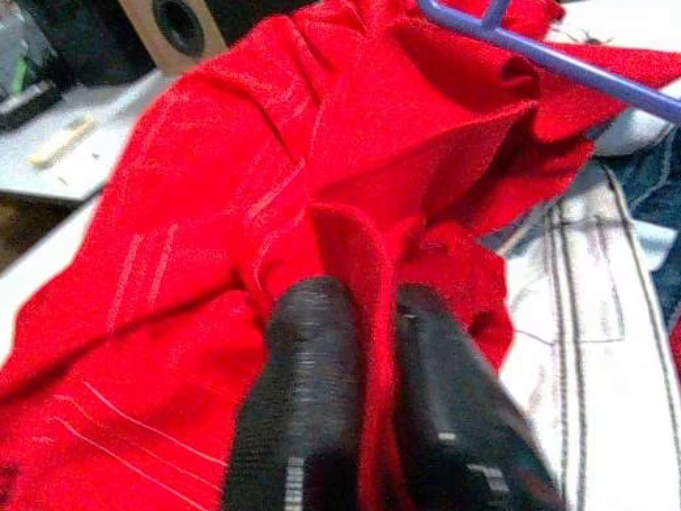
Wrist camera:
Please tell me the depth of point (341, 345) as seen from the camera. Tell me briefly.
Relative to the camera, point (341, 345) sits at a depth of 6.7 centimeters.
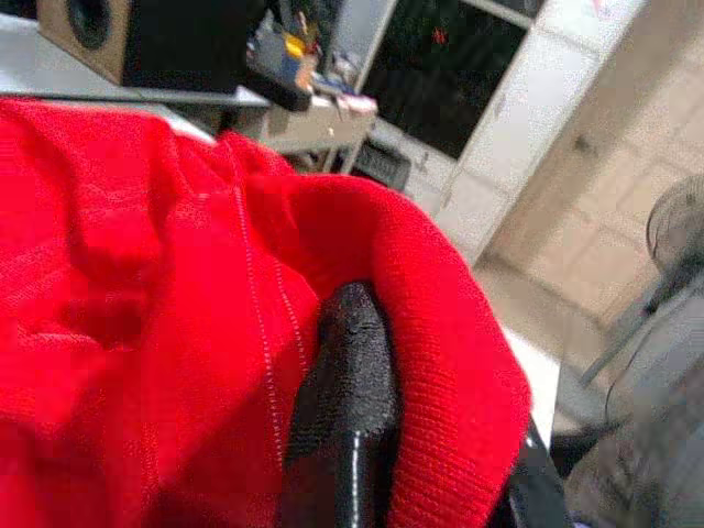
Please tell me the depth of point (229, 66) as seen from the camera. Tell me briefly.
Relative to the camera, point (229, 66) sits at a depth of 85.5 centimeters.
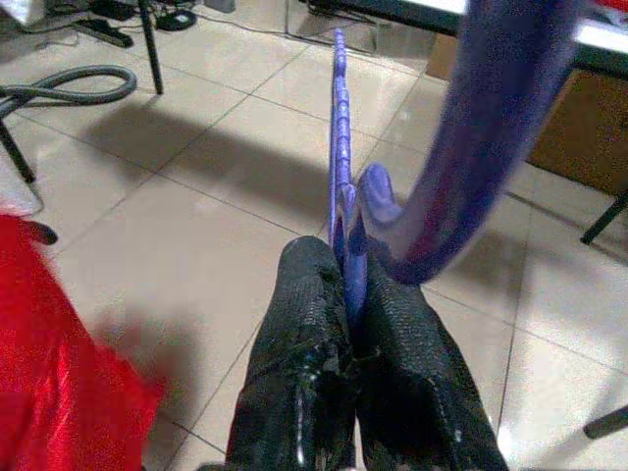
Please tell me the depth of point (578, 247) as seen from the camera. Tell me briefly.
Relative to the camera, point (578, 247) sits at a depth of 107.1 centimeters.
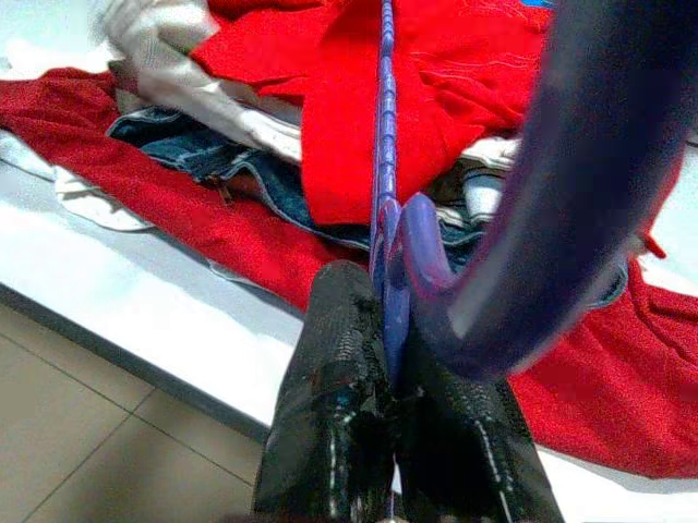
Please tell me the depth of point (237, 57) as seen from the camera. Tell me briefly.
Relative to the camera, point (237, 57) sits at a depth of 24.4 centimeters.
